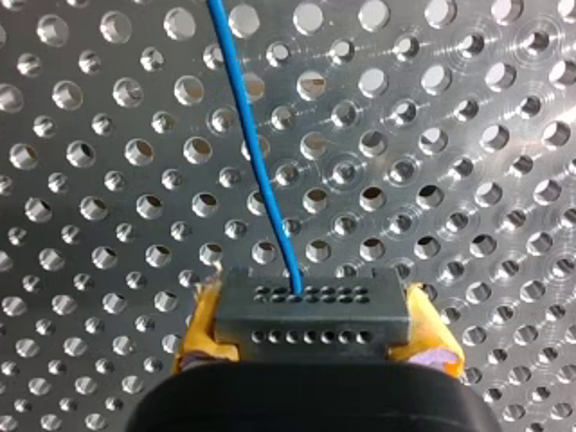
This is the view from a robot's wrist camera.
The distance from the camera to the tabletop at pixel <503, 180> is 18.7 cm.
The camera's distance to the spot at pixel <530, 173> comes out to 18.6 cm.
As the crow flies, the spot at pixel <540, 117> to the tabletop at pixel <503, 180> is 2.4 cm.
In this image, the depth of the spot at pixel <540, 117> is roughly 17.8 cm.
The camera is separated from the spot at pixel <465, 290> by 20.5 cm.
